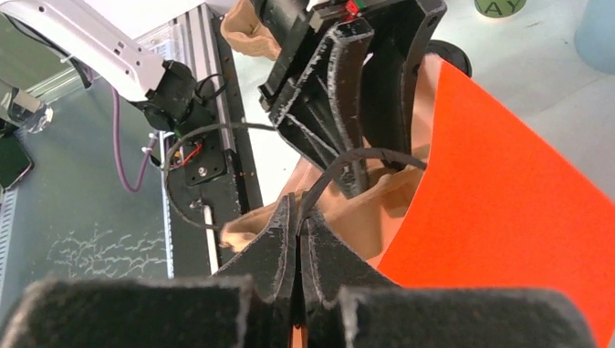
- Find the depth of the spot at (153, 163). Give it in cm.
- 66.5 centimetres.
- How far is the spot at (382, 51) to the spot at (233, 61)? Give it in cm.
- 51.9 centimetres.
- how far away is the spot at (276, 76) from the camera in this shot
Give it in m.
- 0.237 metres.
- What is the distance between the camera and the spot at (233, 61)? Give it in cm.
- 70.4 centimetres.
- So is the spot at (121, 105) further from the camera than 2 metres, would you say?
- No.
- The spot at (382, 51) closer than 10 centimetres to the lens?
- No.
